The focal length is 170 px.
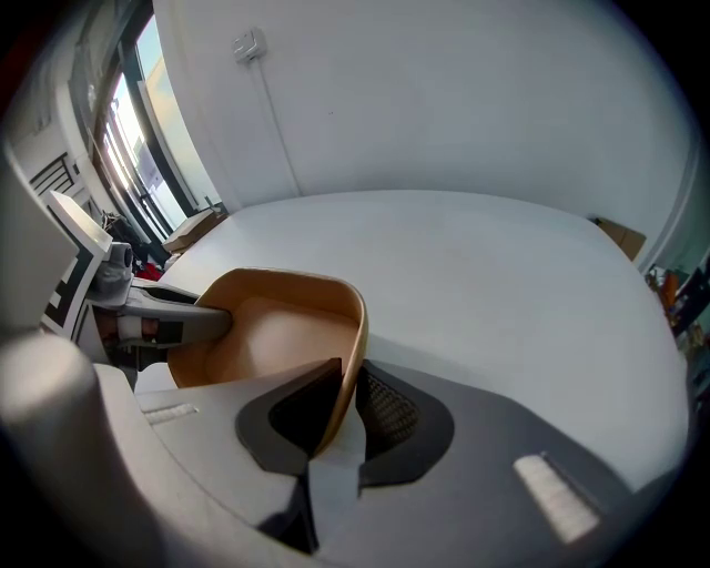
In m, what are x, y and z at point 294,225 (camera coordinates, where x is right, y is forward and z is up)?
(-0.126, 0.343, 0.117)

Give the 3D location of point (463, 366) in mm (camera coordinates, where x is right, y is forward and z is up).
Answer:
(93, 116, -73)

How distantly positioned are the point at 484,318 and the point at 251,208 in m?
0.709

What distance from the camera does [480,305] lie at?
0.147 metres

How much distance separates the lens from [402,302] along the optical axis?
17.2 centimetres

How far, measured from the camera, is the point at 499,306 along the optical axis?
139 millimetres

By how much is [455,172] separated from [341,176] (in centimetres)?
31.0

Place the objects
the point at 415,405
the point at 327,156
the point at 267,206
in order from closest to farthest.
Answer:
the point at 415,405 → the point at 327,156 → the point at 267,206

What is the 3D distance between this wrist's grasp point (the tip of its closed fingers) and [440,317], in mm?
104

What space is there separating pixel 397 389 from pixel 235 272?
168 millimetres

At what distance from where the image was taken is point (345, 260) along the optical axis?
0.235m

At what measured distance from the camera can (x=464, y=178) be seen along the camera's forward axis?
349 mm

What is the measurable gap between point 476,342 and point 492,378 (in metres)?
0.035

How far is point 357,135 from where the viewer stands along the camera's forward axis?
0.346 metres

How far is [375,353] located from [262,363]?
10.7 centimetres

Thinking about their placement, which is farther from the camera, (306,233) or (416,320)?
(306,233)

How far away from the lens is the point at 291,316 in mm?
150

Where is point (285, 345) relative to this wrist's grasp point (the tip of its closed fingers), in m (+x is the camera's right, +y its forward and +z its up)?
(-0.054, 0.035, -0.007)

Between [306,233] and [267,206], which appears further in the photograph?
[267,206]

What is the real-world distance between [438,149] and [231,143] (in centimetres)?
63.2

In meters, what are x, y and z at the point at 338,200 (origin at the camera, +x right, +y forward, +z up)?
(-0.033, 0.382, 0.193)

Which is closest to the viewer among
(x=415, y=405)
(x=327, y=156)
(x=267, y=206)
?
(x=415, y=405)

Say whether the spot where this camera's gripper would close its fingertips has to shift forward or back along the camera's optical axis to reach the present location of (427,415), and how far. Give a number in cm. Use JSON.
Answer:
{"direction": "back", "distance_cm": 5.6}

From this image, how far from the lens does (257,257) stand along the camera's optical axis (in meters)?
0.294

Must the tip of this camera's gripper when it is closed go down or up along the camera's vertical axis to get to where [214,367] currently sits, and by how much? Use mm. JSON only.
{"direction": "down", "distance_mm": 41}

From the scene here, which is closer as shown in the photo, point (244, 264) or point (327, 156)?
point (244, 264)

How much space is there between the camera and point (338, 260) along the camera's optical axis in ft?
0.783
